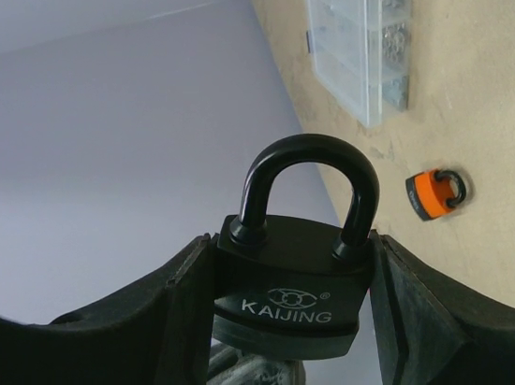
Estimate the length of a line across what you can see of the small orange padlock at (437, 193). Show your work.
True size ≈ 4.2 cm
Edges: (428, 171), (445, 214)
Size in pixels = √((445 − 428)² + (214 − 171)²) = 46 px
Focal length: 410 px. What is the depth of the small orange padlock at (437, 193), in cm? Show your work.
Depth = focal length × true size ÷ size in pixels = 410 × 4.2 ÷ 46 = 37.4 cm
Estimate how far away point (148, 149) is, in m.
0.768
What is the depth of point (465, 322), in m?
0.065
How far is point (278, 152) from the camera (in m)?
0.116
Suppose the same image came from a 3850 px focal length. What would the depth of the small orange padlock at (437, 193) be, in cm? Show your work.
Depth = focal length × true size ÷ size in pixels = 3850 × 4.2 ÷ 46 = 351.5 cm
